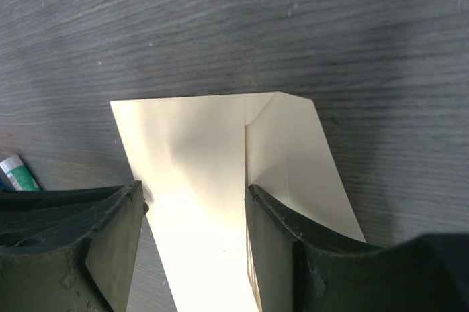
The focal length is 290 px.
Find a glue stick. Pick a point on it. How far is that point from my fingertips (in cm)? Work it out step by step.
Where the fingertips would meet: pixel (193, 189), depth ≈ 14.9 cm
Glue stick: pixel (19, 174), depth ≈ 29.7 cm
Ahead = object depth - fingertip depth = 29.7 - 14.9 = 14.8 cm
Right of the fingertips ≈ -18.2 cm
Down from the fingertips ≈ 0.2 cm
Distance = √(ahead² + right² + down²) = √(14.8² + (-18.2)² + 0.2²) = 23.5 cm
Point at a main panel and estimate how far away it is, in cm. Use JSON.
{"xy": [193, 143], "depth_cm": 15.9}
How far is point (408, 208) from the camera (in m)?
0.112
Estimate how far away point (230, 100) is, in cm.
13.4
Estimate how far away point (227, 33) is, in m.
0.122
